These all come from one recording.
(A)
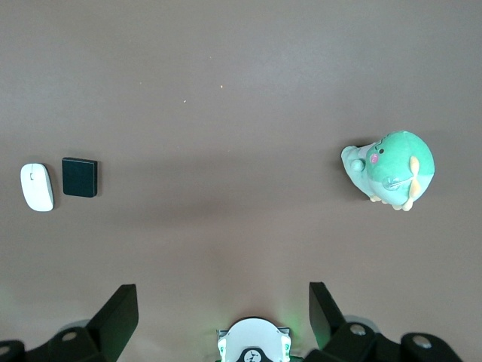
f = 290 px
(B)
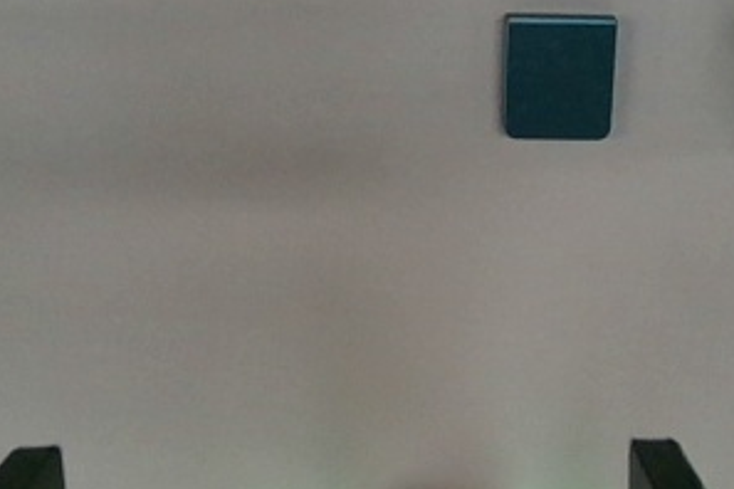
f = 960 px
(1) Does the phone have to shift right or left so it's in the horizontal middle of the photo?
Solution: left
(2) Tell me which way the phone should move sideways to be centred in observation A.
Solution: right
